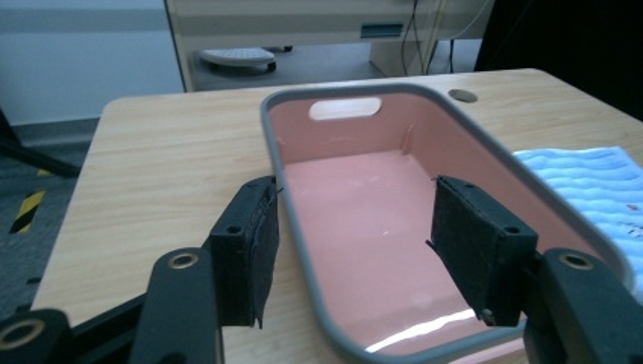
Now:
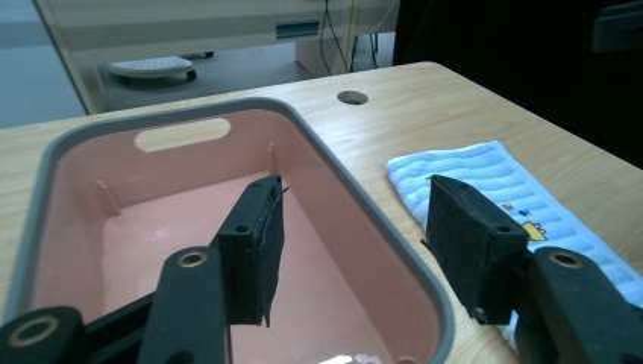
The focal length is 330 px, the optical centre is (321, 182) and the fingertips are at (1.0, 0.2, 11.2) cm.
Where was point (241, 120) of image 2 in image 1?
[390, 101]
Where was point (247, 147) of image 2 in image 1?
[389, 126]
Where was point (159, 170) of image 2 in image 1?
[319, 136]
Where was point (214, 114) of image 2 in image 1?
[372, 93]
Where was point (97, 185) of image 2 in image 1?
[278, 141]
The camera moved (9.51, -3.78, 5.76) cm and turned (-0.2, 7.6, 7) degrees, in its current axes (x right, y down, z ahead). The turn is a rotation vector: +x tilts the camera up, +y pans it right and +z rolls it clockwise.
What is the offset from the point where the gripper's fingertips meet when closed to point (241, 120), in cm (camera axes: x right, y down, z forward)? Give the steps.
Match in image 1: (390, 101)
Lens distortion: small
Without the rotation = (390, 101) rotated by (0.2, -7.6, -7) degrees = (335, 96)
Disparity in x = 335 − 241 = 94 px
Pixels from centre = 335 − 321 = 14 px
Depth = (focal length × move right − pixels from centre × move ahead) ÷ disparity = (330 × 9.51 − 14 × 5.76) ÷ 94 = (3138.3 − 80.64) ÷ 94 = 3057.66 ÷ 94 = 32.5 cm
Right of the camera = (x − centre x) × depth ÷ focal length = (241 − 321) × 32.5 ÷ 330 = -7.9 cm
Down from the camera = (y − centre y) × depth ÷ focal length = (120 − 182) × 32.5 ÷ 330 = -6.1 cm
From the fingertips = (right, down, depth) − fingertips = (-7.9, -6.1, 32.5) − (1.0, 0.2, 11.2) = (-8.9, -6.3, 21.3) cm
Would the fingertips close on that exact spot? no
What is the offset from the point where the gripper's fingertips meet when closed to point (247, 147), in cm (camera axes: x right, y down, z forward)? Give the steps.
Match in image 1: (389, 126)
Lens distortion: small
Without the rotation = (389, 126) rotated by (0.2, -7.6, -7) degrees = (337, 121)
Disparity in x = 337 − 247 = 90 px
Pixels from centre = 337 − 321 = 16 px
Depth = (focal length × move right − pixels from centre × move ahead) ÷ disparity = (330 × 9.51 − 16 × 5.76) ÷ 90 = (3138.3 − 92.16) ÷ 90 = 3046.14 ÷ 90 = 33.8 cm
Right of the camera = (x − centre x) × depth ÷ focal length = (247 − 321) × 33.8 ÷ 330 = -7.6 cm
Down from the camera = (y − centre y) × depth ÷ focal length = (147 − 182) × 33.8 ÷ 330 = -3.6 cm
From the fingertips = (right, down, depth) − fingertips = (-7.6, -3.6, 33.8) − (1.0, 0.2, 11.2) = (-8.6, -3.8, 22.6) cm
Would the fingertips close on that exact spot? no
